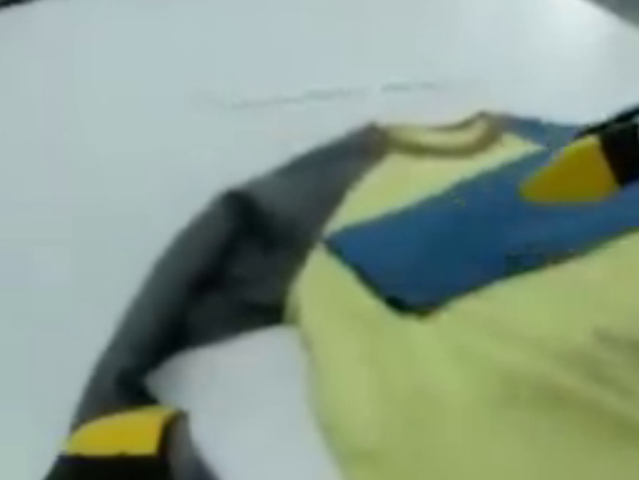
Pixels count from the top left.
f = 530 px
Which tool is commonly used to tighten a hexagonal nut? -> A wrench (spanner)
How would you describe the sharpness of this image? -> The image is blurry, with soft edges and little fine detail.
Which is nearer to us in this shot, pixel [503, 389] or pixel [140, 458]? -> pixel [140, 458]
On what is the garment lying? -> The garment is lying on a white, flat surface.
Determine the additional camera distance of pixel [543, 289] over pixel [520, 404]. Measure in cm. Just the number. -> 6.0
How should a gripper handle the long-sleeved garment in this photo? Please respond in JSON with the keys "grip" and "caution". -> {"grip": "pinch a fold of the fabric gently but firmly", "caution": "move slowly to avoid stretching or bunching the cloth"}
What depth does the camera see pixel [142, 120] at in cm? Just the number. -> 49.8
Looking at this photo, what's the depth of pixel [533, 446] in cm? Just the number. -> 23.0
